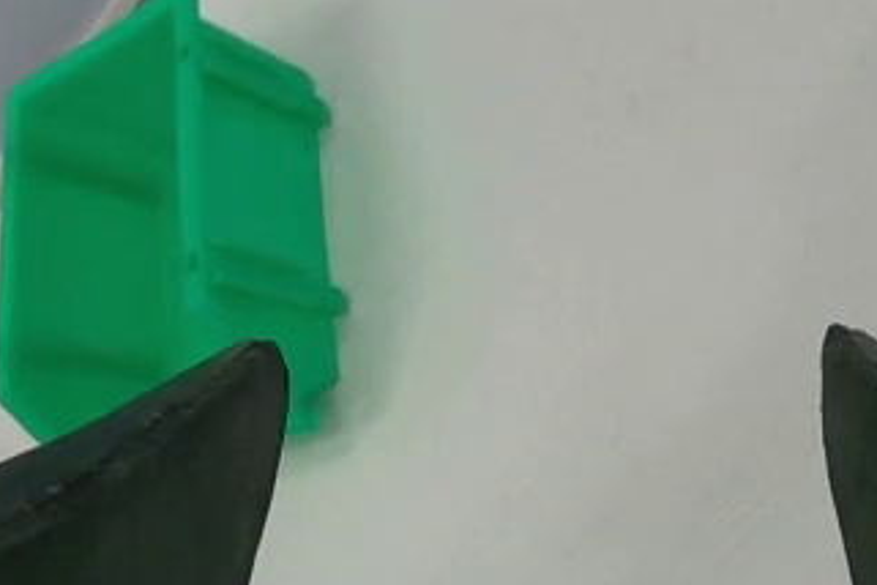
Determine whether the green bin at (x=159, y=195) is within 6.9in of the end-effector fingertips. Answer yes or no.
no

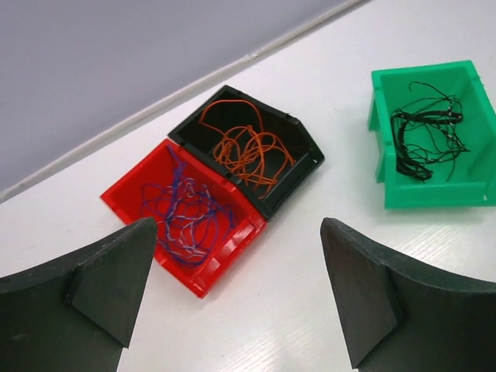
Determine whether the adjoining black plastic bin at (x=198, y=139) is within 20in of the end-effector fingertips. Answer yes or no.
yes

